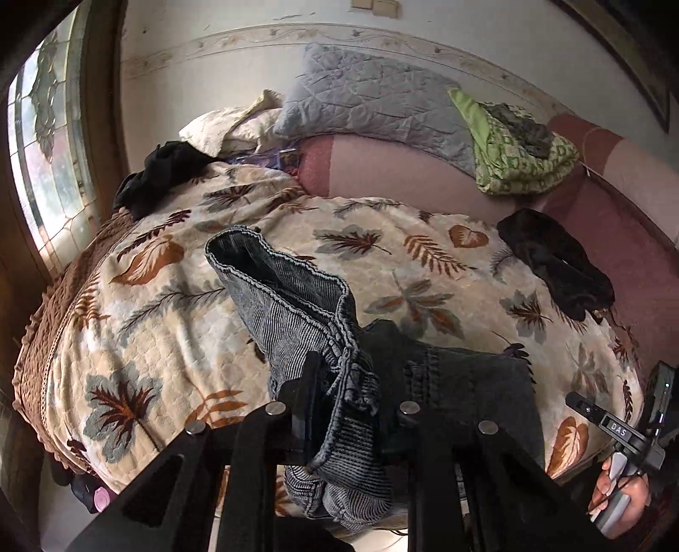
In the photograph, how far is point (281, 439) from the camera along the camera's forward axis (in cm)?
7.0

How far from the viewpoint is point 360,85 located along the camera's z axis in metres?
0.57

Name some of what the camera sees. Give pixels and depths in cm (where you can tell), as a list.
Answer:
- leaf-print blanket (127, 323): 29.6 cm
- grey quilted pillow (373, 101): 57.0 cm
- window (46, 148)
- black garment (555, 263): 49.0 cm
- pink bottle (102, 495)

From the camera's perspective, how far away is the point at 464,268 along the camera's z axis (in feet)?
1.55

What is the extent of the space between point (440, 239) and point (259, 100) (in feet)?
2.26

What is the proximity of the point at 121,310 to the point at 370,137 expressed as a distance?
2.401ft

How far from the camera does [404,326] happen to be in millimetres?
376

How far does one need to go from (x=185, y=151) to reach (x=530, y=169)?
1.02m

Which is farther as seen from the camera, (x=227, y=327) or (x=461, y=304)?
(x=461, y=304)

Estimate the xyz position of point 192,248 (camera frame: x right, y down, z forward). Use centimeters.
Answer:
(-27.7, -8.3, 43.4)

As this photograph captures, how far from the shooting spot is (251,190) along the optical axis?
0.61m

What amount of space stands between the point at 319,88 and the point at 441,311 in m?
0.66

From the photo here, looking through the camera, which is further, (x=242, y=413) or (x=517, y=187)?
(x=517, y=187)

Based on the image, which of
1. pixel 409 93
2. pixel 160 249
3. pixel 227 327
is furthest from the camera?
pixel 409 93

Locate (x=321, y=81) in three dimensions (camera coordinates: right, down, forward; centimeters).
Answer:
(-5.0, -60.3, 56.4)

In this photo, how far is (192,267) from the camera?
0.41m

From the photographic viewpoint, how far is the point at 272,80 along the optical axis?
2.313ft

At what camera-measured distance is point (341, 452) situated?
7.4cm
